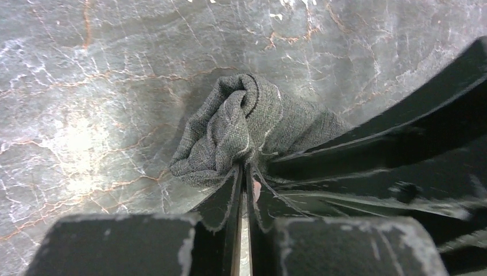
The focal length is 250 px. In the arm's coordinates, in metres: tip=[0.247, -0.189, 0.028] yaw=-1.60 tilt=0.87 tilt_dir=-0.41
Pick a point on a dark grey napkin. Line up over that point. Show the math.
Dark grey napkin: at (254, 123)
Where the gripper would land: (232, 164)
Error right in the picture ~ 0.003 m
Error up in the picture ~ 0.028 m
Picture right, in the arm's axes = (cos(yaw), sin(yaw)) = (cos(-1.60), sin(-1.60)) = (-0.029, -1.000)
Picture up, in the arm's axes = (-sin(yaw), cos(yaw)) = (1.000, -0.029)
Move = error right * picture right + error up * picture up = 0.003 * (-0.029, -1.000) + 0.028 * (1.000, -0.029) = (0.028, -0.004) m
Target = tip + move = (0.247, -0.189) + (0.028, -0.004) = (0.275, -0.193) m
Distance to move = sqrt(0.028**2 + (-0.004)**2) = 0.028 m
Already lined up (within 0.02 m)? 0.028 >= 0.02, so no
